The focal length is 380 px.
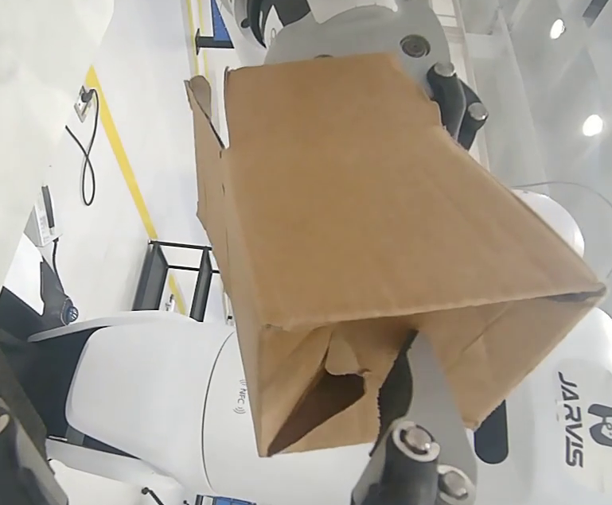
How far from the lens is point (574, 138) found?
468.3cm

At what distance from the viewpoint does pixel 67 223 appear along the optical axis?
4.537ft

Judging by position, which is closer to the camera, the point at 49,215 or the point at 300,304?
the point at 300,304

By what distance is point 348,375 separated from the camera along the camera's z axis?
12.4 centimetres

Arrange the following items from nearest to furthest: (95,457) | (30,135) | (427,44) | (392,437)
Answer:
1. (392,437)
2. (427,44)
3. (30,135)
4. (95,457)

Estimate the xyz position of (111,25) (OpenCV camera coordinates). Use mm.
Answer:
(-852, -1026, 1671)

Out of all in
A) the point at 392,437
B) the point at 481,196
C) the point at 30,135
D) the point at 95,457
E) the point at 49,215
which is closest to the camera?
the point at 392,437

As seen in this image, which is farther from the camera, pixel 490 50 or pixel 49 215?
pixel 490 50

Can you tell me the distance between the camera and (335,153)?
123mm

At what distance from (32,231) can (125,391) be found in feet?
3.305

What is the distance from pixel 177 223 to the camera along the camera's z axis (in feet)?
9.834

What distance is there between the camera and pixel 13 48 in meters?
0.305

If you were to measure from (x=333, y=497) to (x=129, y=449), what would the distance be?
0.234 metres

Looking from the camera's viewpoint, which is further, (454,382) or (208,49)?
(208,49)

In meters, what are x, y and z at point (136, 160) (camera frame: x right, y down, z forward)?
(-0.931, -0.532, 2.068)

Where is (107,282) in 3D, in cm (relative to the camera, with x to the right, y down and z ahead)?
(-99.9, 13.6, 178.7)

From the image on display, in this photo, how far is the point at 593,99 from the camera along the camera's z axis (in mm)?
4499

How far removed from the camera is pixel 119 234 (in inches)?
75.31

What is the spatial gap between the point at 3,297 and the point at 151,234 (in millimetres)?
1892

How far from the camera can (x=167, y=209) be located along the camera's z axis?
2686mm

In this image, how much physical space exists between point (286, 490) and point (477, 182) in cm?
36.2

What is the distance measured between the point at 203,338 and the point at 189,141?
299.4 cm

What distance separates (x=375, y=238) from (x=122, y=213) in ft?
6.870
